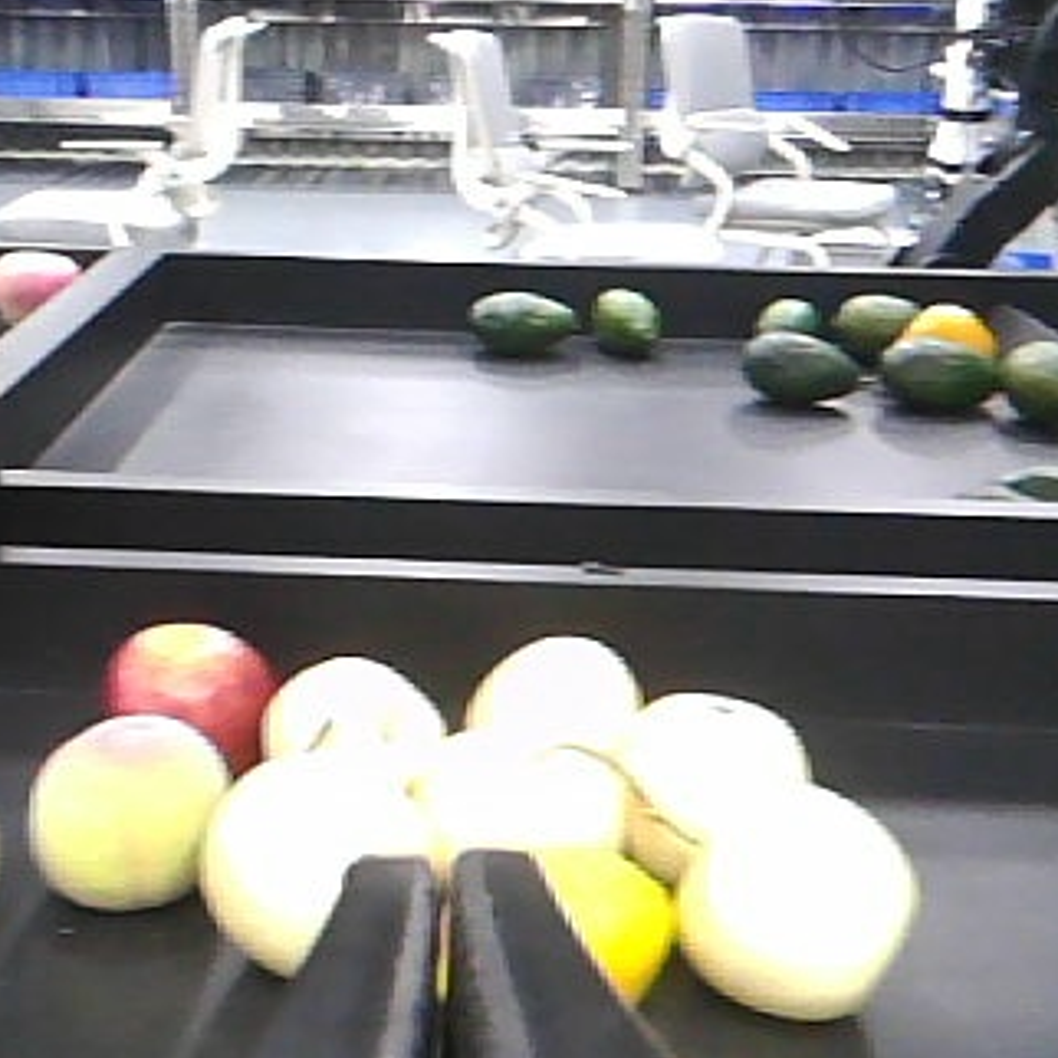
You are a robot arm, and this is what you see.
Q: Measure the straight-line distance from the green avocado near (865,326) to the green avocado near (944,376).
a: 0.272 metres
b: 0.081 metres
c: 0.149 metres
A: c
